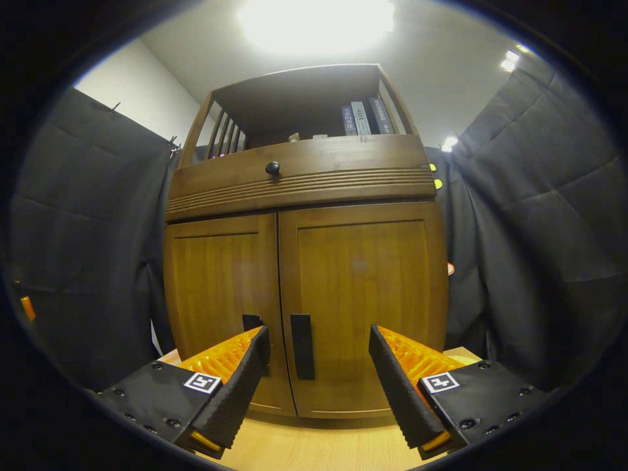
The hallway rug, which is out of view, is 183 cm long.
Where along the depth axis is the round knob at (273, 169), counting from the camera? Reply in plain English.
About 0.341 metres from the camera.
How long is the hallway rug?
The hallway rug is 183 cm long.
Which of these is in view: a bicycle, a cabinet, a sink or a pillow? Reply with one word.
Cabinet
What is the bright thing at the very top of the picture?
It is a bright ceiling light.
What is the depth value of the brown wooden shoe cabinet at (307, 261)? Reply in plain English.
The brown wooden shoe cabinet at (307, 261) sits about 0.322 metres away.
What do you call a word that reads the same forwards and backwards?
A palindrome
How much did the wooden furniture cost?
I can't tell the price of the wooden furniture from a photo.
